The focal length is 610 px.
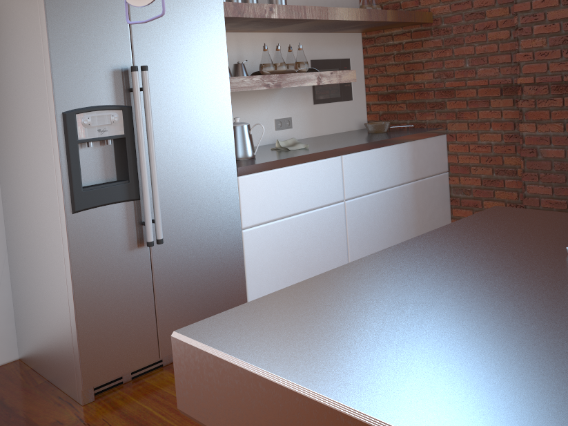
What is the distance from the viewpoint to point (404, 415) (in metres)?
0.69

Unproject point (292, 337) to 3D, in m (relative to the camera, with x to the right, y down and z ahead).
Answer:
(0.01, 0.18, 0.91)

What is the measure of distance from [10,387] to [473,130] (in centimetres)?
323

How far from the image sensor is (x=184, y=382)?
0.96m

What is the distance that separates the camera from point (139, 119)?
8.46 feet

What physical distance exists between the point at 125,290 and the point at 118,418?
1.65ft

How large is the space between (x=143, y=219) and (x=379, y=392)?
212 cm

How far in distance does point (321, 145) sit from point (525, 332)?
3.03 meters

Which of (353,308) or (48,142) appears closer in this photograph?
(353,308)

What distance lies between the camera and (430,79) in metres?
4.41

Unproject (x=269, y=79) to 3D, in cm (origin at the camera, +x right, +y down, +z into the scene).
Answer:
(-8, -72, 324)

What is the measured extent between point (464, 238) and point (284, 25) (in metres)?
2.65

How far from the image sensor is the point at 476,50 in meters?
4.10

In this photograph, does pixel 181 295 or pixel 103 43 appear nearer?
pixel 103 43

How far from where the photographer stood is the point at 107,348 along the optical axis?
267cm

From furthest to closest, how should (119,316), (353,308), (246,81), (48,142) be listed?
1. (246,81)
2. (119,316)
3. (48,142)
4. (353,308)

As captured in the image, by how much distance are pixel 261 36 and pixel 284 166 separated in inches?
47.1

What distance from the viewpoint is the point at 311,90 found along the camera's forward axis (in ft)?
14.5

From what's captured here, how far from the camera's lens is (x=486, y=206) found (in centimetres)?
431

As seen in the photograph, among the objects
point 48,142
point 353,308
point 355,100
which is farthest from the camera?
point 355,100

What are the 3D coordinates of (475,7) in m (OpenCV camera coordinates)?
(1.32, -1.40, 4.04)

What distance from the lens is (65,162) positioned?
8.00 ft
